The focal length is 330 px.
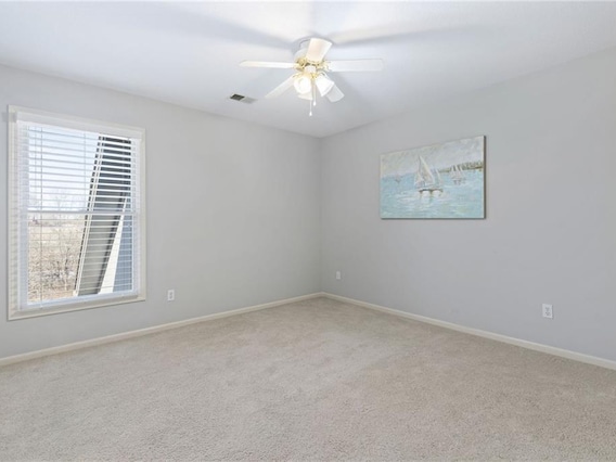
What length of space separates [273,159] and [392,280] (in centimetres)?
232

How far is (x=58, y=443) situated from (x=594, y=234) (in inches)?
158

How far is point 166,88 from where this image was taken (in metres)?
3.27

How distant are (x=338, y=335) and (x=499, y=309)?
1.63 metres

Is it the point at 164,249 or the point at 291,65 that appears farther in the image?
the point at 164,249

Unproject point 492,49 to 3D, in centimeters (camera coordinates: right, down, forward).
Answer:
(146, -143, 263)

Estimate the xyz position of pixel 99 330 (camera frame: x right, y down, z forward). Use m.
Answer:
(-2.07, 0.98, 3.23)

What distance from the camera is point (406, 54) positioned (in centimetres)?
269

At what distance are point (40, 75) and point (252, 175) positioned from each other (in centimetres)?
234

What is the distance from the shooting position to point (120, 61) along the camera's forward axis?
2.73 meters

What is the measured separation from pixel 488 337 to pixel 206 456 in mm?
2912

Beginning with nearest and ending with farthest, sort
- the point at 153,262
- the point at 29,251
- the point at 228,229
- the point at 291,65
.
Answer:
the point at 291,65
the point at 29,251
the point at 153,262
the point at 228,229

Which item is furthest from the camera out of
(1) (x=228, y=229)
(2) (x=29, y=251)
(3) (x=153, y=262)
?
(1) (x=228, y=229)

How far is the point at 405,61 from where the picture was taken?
110 inches

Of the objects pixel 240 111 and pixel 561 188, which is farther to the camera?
pixel 240 111

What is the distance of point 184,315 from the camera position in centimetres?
384

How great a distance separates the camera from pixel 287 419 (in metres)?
2.01

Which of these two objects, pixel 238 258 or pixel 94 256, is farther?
pixel 238 258

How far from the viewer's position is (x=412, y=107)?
393 cm

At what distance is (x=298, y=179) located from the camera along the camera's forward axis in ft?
16.4

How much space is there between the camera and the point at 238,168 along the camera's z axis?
4306 millimetres

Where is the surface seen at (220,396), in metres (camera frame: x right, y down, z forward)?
(-0.60, 1.14, 2.26)

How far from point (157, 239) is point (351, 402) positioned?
2634 millimetres
